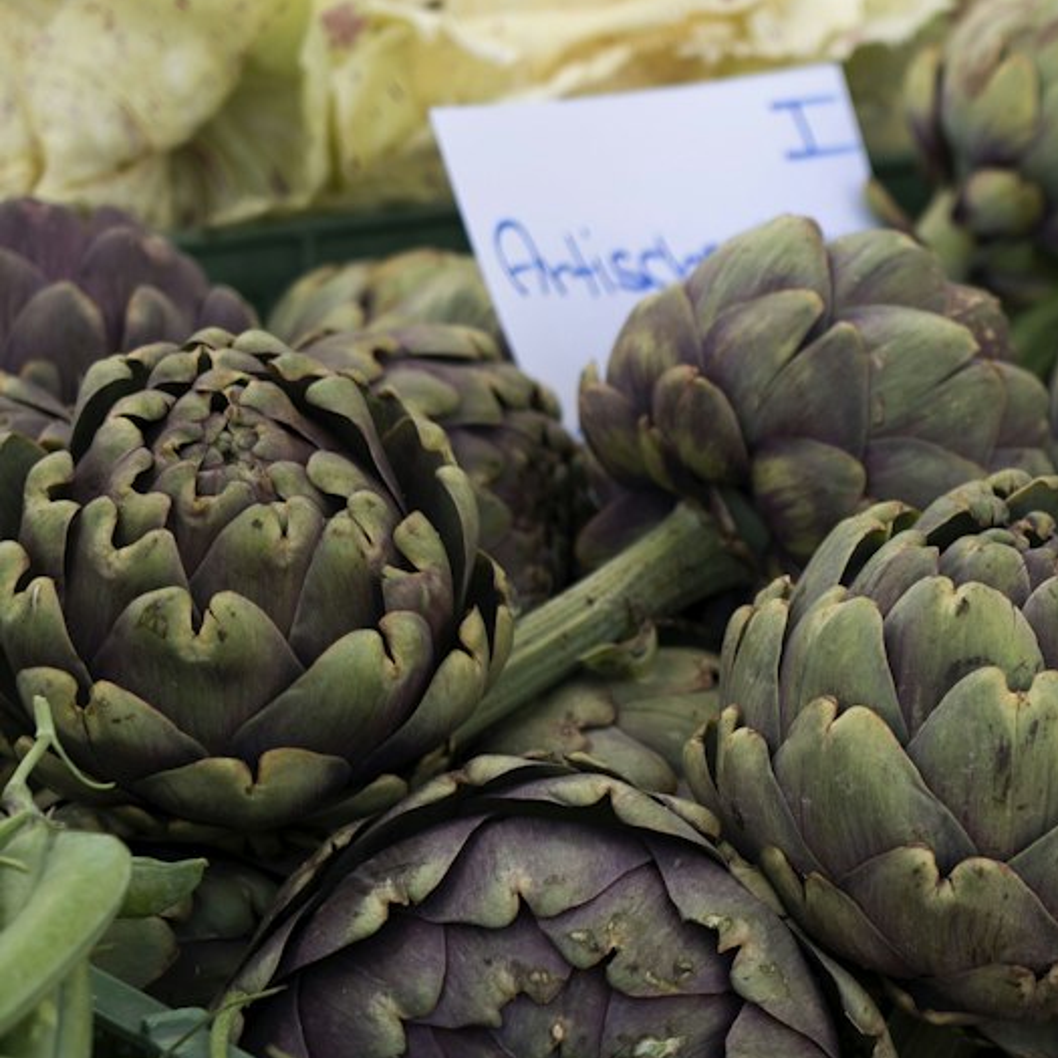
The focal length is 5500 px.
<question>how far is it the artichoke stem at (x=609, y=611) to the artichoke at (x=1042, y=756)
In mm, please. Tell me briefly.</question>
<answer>124 millimeters</answer>
